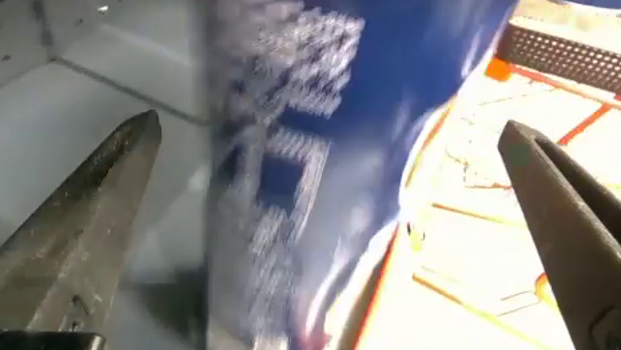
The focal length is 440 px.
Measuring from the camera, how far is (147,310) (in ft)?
0.68

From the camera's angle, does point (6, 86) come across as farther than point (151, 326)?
Yes

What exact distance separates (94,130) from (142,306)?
132 mm

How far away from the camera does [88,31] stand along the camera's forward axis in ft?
1.11

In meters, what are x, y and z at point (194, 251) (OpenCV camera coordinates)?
(-0.063, 0.041, 0.235)

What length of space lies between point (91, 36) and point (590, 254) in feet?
1.18

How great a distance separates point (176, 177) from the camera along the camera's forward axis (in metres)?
0.26

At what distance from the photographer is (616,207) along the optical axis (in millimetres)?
94

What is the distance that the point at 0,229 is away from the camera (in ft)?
0.75

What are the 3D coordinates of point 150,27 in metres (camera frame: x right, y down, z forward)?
(-0.134, -0.124, 0.356)

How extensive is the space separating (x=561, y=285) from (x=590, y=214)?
17mm

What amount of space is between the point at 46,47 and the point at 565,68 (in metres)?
0.70

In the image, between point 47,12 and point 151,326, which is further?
point 47,12

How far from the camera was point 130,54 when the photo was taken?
33.1 cm

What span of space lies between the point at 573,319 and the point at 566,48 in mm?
695

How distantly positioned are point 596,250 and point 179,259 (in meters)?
0.19

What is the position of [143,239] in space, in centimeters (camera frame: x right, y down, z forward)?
(-9.0, 3.4, 23.3)

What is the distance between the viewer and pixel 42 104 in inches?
11.29

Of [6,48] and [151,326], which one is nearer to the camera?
[151,326]

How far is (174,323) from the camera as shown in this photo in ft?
0.68

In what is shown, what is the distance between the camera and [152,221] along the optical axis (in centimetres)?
24.0
